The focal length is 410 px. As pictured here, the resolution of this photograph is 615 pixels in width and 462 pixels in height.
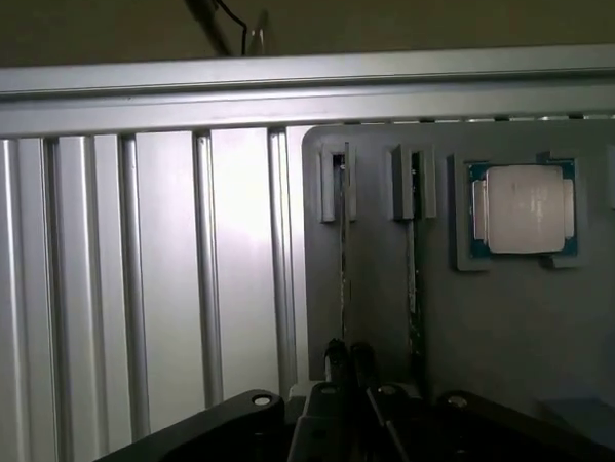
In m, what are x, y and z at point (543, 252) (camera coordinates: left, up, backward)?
(-0.115, -0.010, -0.194)

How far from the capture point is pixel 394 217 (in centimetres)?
19.9

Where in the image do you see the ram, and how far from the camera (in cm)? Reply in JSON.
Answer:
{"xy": [344, 272], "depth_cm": 20.2}

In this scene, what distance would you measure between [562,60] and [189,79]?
0.197 meters

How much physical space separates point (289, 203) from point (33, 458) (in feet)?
0.619

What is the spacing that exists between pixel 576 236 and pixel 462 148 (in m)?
0.070

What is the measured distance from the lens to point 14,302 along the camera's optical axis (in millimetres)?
210

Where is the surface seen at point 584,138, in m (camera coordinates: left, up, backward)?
(-0.142, 0.048, -0.204)

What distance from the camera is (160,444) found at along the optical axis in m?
0.081

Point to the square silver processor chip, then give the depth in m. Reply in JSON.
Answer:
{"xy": [523, 210], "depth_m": 0.190}

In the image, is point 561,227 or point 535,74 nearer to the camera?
point 561,227

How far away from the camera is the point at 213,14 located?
42.4 cm

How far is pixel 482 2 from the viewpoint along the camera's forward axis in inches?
40.89

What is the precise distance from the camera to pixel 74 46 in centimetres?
107.5

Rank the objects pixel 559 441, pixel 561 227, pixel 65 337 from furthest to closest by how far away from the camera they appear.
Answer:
pixel 65 337 → pixel 561 227 → pixel 559 441

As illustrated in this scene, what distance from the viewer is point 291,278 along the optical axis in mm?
211

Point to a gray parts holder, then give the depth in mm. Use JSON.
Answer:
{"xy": [517, 323], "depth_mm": 202}

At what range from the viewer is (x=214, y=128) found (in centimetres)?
21.3

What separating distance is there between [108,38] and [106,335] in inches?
44.08

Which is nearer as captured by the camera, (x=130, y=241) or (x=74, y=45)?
(x=130, y=241)
